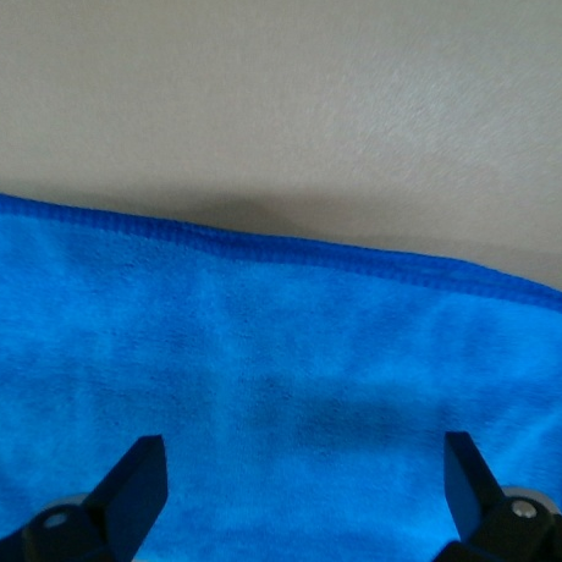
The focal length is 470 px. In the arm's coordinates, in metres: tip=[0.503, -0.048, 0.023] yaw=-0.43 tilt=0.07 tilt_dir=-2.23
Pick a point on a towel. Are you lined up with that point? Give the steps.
Towel: pixel (302, 372)
Where the gripper would land: (309, 409)
Error right in the picture ≈ -0.003 m
Error up in the picture ≈ 0.016 m
Picture right, in the arm's axes = (cos(yaw), sin(yaw)) = (cos(-0.43), sin(-0.43)) = (0.909, -0.417)
Picture up, in the arm's axes = (-sin(yaw), cos(yaw)) = (0.417, 0.909)
Move = error right · picture right + error up · picture up = -0.003 · (0.909, -0.417) + 0.016 · (0.417, 0.909) = (0.004, 0.016) m
Target = tip + move = (0.503, -0.048) + (0.004, 0.016) = (0.507, -0.032) m
Distance to move = √(0.004² + 0.016²) = 0.016 m
Lined up (within 0.02 m)? 0.016 < 0.02, so yes
